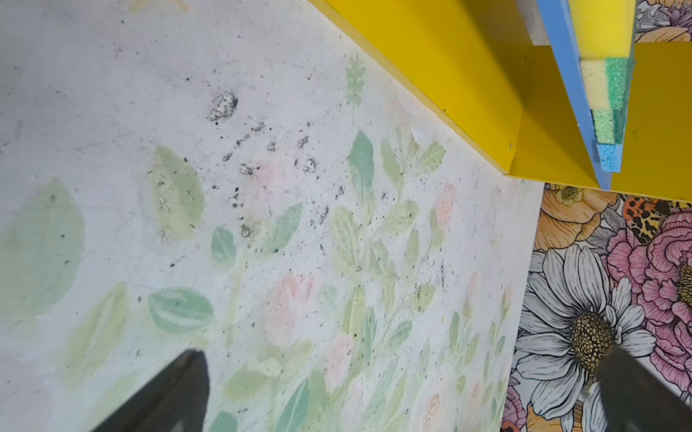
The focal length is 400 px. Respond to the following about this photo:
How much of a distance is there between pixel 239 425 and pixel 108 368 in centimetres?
9.1

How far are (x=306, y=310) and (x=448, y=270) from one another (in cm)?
22.8

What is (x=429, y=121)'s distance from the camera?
1.225 ft

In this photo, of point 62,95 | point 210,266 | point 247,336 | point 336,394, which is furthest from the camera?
point 336,394

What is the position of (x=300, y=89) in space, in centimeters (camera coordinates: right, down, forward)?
(-2.7, -7.4, 24.5)

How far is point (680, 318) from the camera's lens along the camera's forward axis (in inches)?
27.18

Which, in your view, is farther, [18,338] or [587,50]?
[587,50]

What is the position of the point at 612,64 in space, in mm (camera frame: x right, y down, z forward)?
(152, -80, 199)

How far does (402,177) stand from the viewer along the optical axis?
0.353m

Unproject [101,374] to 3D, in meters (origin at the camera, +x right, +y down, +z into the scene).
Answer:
(-0.099, 0.059, 0.197)

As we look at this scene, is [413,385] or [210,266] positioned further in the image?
[413,385]

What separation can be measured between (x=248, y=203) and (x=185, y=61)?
76 mm

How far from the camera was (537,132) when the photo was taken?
0.546 meters

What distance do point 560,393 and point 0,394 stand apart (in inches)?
33.70

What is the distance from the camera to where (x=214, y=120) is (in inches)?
8.16

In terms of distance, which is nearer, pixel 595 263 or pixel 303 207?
pixel 303 207

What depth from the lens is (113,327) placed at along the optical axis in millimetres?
196

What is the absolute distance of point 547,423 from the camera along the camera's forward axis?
79.1 cm

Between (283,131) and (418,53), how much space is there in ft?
0.472

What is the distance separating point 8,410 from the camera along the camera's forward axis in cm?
17.6

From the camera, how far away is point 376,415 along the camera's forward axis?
389 millimetres

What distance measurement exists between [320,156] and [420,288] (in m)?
0.205

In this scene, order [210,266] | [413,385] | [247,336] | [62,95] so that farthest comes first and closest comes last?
[413,385] → [247,336] → [210,266] → [62,95]
